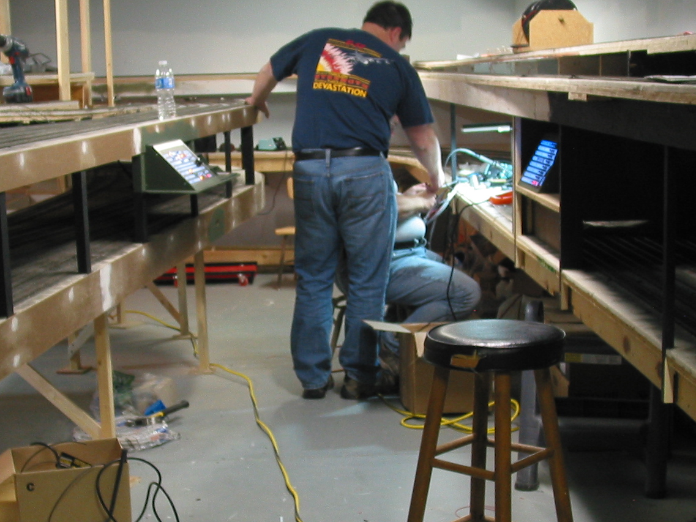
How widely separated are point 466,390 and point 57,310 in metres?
2.07

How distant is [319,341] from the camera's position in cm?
488

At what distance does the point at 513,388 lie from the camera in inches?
170

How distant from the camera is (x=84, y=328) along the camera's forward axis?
6111 mm

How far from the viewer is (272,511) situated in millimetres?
3544

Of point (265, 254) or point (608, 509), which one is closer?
point (608, 509)

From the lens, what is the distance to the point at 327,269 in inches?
192

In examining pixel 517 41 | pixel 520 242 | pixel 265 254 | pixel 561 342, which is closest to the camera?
pixel 561 342

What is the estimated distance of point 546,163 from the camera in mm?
3961

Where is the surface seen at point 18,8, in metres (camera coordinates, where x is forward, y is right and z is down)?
(8.98, -2.80, -2.13)

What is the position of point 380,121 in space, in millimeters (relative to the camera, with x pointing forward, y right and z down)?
(4840, 149, -638)

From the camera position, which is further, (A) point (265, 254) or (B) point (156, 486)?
(A) point (265, 254)

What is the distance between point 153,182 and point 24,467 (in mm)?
1111

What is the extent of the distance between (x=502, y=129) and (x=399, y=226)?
2.79 feet

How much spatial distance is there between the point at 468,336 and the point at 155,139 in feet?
5.04

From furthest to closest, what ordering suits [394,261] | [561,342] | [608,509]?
[394,261] → [608,509] → [561,342]

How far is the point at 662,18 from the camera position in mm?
6368

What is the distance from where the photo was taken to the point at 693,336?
8.61 feet

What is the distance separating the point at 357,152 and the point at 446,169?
159 cm

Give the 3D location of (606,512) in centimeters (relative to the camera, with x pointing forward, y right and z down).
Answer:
(346, 87, 85)

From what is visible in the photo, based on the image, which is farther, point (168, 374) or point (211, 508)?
point (168, 374)

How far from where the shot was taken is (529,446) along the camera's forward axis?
9.85 ft

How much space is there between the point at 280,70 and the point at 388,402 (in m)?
1.67
